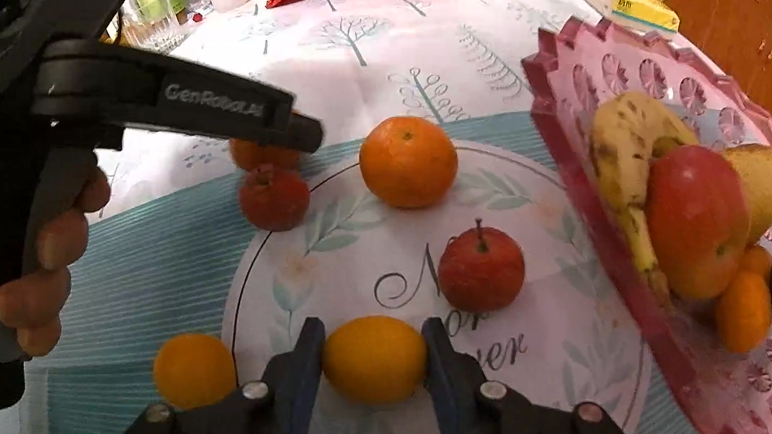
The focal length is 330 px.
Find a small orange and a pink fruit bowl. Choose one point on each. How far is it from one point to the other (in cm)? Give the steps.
Small orange: pixel (409, 163), depth ≈ 13.9 cm
Pink fruit bowl: pixel (594, 69), depth ≈ 14.3 cm
Difference across the image ≈ 13.1 cm
Depth difference = 14.3 - 13.9 = 0.4 cm
Total distance = √(difference across the image² + depth difference²) = √(13.1² + 0.4²) = 13.1 cm
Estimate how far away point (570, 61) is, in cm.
13.1
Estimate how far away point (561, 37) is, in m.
0.128
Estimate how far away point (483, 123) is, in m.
0.193
